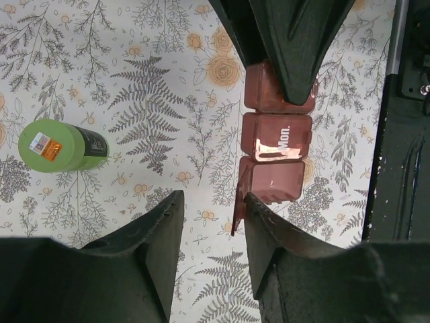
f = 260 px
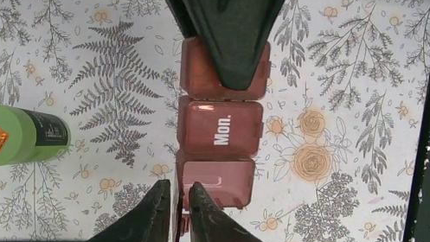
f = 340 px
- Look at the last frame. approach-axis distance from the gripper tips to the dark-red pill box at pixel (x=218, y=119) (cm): 2.9
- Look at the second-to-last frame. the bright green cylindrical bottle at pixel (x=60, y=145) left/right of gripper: left
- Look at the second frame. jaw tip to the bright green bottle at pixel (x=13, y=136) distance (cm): 17.5
